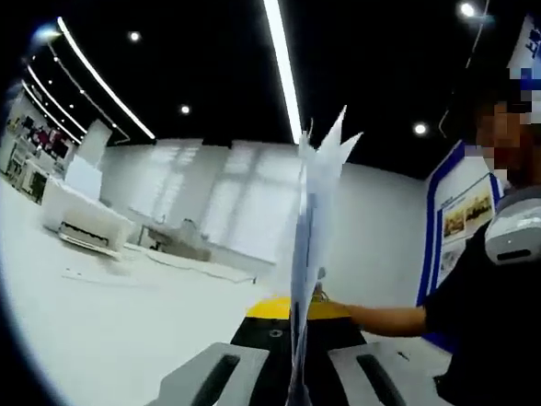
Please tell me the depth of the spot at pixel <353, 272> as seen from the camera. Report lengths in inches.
The camera is 82.9 inches from the spot at pixel <353, 272>.
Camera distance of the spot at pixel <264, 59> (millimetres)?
1906 millimetres or so.
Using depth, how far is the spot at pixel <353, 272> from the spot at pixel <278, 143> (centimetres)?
Around 230.8 centimetres, point to point.
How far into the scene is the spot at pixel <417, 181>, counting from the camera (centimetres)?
228.4 centimetres.
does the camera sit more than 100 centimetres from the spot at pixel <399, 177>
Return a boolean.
True
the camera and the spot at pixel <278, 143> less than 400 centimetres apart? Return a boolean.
True
